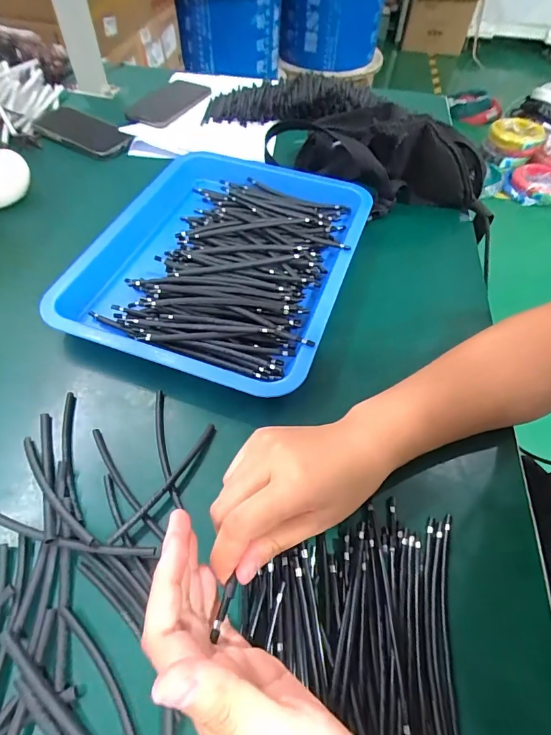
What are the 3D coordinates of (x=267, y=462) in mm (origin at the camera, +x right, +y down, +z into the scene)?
(-5, 58, 246)

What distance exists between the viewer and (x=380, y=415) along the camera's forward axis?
0.297 m

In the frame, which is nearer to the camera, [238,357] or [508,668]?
[508,668]

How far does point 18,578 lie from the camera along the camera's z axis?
0.883 feet

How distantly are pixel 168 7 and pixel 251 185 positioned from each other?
1.637 metres

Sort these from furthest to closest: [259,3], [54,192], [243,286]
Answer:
[259,3] > [54,192] > [243,286]

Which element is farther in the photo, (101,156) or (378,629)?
(101,156)

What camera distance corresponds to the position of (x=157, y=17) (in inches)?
62.49

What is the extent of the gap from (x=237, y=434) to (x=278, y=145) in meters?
0.498

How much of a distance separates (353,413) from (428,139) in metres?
0.400

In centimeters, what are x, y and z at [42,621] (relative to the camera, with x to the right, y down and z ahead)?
(-15.1, 16.5, 26.1)

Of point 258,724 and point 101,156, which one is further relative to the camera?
point 101,156

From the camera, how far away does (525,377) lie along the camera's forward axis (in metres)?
0.327

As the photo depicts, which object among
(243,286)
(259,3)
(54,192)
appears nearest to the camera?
(243,286)

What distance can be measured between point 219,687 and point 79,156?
656 millimetres

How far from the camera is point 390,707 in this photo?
0.230 m

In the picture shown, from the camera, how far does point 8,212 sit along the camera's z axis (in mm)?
548

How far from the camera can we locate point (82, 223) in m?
0.612

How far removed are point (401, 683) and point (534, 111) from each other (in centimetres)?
262.1

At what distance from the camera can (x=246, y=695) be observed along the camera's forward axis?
0.151 meters

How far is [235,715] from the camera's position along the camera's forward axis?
146mm

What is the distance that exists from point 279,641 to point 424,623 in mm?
96

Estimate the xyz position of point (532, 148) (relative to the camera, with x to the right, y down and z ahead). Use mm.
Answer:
(1181, -1007, 1849)
